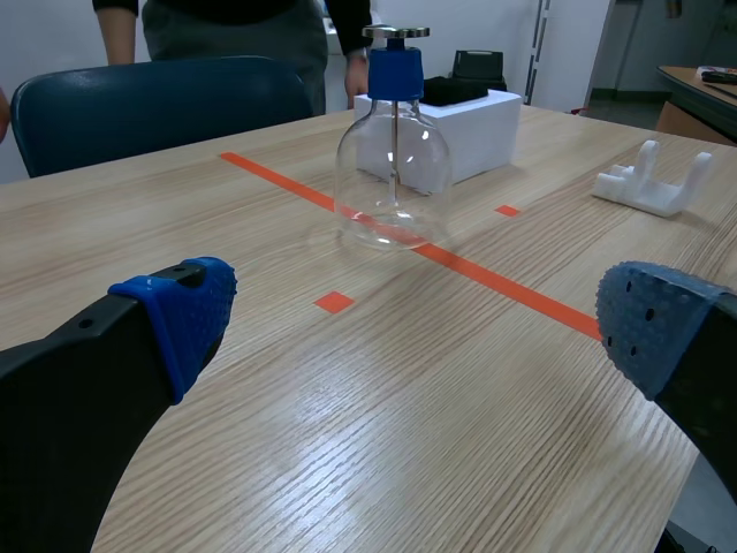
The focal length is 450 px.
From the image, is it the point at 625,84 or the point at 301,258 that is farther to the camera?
the point at 625,84

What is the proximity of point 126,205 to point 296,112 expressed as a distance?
1.369 ft

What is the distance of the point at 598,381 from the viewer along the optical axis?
0.810ft

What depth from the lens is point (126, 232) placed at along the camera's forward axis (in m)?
0.38

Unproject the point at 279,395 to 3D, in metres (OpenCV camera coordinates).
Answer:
(-0.048, 0.057, 0.234)

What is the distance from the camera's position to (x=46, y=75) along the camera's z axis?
55.6 centimetres

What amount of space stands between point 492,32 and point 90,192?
248.3 cm

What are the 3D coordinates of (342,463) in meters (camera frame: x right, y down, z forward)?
(-0.013, 0.080, 0.202)

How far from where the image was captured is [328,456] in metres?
0.20

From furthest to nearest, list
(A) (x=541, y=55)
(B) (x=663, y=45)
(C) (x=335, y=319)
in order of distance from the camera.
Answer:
(B) (x=663, y=45) → (A) (x=541, y=55) → (C) (x=335, y=319)

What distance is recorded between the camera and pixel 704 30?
3.49m

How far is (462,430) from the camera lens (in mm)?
218

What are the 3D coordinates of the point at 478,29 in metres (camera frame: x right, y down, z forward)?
(0.563, -1.356, 2.384)

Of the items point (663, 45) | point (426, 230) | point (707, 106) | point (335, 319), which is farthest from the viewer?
point (663, 45)

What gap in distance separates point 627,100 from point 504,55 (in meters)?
1.95

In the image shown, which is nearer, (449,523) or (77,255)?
(449,523)

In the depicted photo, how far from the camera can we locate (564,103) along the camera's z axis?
2530 mm

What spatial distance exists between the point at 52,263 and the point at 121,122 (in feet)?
1.10

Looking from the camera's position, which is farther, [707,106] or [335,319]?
[707,106]

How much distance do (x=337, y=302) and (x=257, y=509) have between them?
146 mm

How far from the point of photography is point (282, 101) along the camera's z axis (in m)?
0.74

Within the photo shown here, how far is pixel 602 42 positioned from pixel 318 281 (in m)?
2.76

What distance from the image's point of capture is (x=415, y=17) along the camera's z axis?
2.37 meters
